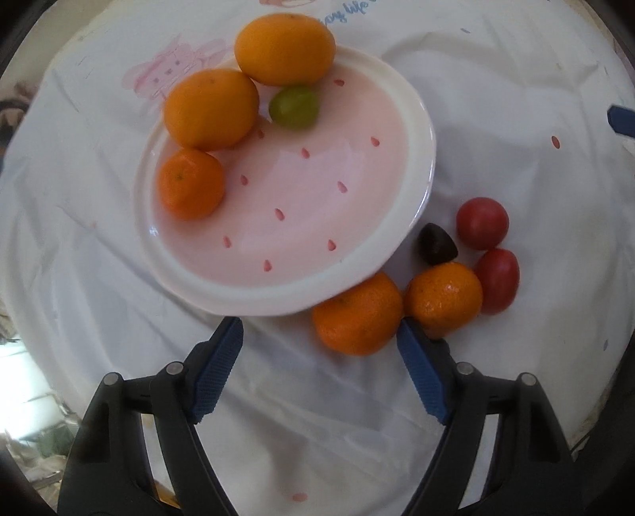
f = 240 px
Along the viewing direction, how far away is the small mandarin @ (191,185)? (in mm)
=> Approx. 117 millimeters.
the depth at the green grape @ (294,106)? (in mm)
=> Approx. 130 millimeters.
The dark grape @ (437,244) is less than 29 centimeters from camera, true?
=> Yes.
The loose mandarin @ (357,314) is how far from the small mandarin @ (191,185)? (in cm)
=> Approx. 10.9 centimeters.
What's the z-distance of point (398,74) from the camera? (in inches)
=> Approx. 4.6 inches.
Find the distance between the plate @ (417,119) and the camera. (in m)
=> Approx. 0.115 meters.
